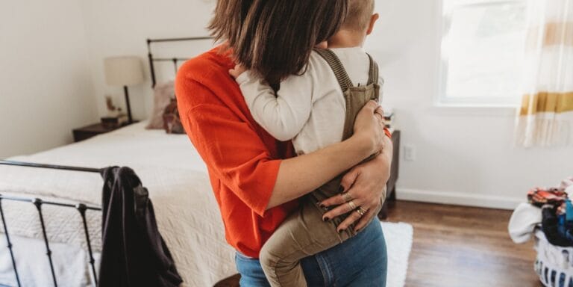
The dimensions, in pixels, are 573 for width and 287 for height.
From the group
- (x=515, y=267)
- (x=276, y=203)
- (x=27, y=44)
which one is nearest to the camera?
(x=276, y=203)

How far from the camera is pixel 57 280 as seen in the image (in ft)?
5.39

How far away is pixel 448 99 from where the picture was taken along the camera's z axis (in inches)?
111

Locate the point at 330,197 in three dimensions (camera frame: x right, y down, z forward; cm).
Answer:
(9, 11, 74)

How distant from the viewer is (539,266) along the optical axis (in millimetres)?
1896

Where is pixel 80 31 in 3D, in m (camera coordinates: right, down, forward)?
(-2.05, -1.12, 3.77)

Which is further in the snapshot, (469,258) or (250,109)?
(469,258)

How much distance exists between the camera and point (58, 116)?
3.57m

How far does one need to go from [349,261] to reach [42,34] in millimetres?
3677

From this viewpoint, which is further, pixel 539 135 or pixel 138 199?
pixel 539 135

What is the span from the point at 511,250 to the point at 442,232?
0.40m

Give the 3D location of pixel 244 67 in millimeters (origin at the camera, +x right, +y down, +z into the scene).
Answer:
(-74, -132, 660)

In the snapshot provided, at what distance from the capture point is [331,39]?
2.69 ft

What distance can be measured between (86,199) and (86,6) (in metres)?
2.87

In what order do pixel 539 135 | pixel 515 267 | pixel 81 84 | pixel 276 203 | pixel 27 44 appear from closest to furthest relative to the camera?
pixel 276 203
pixel 515 267
pixel 539 135
pixel 27 44
pixel 81 84

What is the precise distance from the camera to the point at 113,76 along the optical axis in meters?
3.41

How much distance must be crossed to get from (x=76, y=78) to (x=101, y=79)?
236mm

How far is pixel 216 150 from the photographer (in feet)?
2.04

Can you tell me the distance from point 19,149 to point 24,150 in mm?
51

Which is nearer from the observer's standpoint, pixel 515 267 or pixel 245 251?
pixel 245 251

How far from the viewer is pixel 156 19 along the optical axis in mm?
3477

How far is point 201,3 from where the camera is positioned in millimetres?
3258

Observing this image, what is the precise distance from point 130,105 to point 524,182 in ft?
11.6
